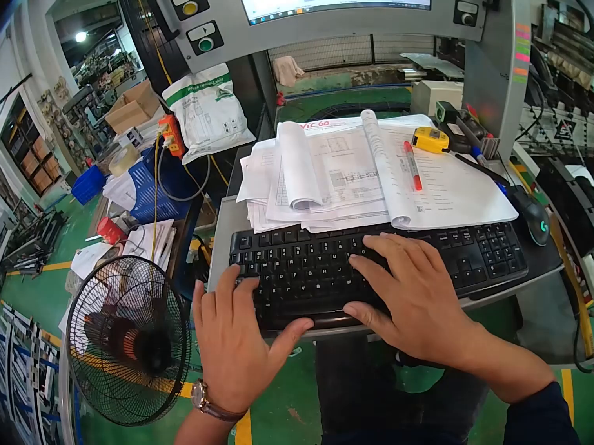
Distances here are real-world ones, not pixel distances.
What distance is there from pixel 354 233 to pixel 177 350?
536 millimetres

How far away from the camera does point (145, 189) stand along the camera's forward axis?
78.3cm

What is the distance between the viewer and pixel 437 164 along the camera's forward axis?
366 millimetres

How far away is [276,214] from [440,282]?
24.1 cm

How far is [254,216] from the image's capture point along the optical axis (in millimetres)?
372

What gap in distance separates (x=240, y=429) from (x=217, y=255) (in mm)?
1312

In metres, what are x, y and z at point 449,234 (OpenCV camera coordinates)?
(0.208, 0.015, 0.283)

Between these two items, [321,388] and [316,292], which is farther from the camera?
[321,388]

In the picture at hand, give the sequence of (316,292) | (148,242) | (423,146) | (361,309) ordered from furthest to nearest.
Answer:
(148,242) > (423,146) > (316,292) > (361,309)

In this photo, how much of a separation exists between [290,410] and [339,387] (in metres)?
0.772

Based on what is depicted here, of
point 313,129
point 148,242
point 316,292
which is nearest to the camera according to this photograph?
point 316,292

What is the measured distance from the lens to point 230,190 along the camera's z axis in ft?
1.554

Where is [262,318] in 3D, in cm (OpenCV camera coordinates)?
(-4.5, 12.1, 28.8)

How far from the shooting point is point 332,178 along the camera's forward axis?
0.380 metres

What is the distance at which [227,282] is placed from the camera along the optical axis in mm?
264

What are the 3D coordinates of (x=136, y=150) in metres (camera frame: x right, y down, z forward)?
(-0.621, -0.275, 0.745)

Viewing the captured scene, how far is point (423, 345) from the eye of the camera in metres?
0.195

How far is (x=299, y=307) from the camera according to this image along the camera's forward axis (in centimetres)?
28.6

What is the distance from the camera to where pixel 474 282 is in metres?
0.240

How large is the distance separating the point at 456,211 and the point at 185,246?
0.944m

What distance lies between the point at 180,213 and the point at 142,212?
0.626ft

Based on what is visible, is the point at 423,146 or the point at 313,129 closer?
the point at 423,146
